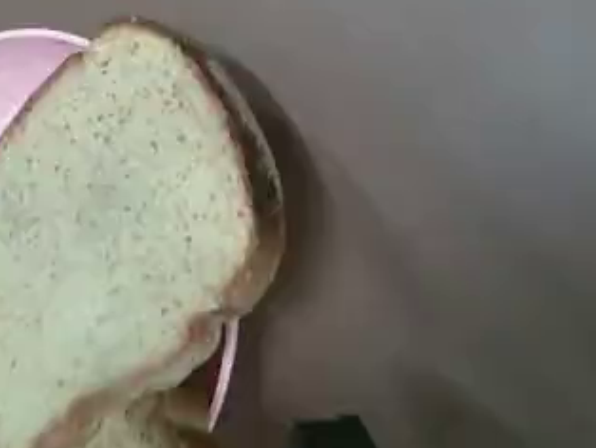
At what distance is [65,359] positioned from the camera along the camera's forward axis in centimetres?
23.6

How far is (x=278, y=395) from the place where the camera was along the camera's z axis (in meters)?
0.26

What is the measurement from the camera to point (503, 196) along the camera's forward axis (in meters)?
0.23

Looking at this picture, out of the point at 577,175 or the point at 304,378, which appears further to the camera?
the point at 304,378

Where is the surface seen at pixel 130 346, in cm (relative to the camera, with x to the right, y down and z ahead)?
(-5.2, 3.8, 22.3)

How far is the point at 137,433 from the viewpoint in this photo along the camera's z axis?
233mm

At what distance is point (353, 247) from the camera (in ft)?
0.82

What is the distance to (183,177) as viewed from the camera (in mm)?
214

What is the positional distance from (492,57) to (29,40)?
16.5 cm

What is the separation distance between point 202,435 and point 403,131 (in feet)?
0.38

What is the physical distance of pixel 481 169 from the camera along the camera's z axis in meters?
0.23

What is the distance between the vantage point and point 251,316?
266 millimetres

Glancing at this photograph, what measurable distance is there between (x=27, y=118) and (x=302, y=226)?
105mm

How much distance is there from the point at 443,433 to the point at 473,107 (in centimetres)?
10.2

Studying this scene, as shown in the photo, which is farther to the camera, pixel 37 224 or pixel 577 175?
pixel 37 224

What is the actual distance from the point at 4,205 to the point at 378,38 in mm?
144

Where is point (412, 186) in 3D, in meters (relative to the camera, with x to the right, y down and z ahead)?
(0.036, -0.012, 0.242)

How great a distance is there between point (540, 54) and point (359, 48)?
0.06 m

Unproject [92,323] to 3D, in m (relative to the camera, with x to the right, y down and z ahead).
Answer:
(-0.066, 0.032, 0.231)

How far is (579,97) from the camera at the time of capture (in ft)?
0.73
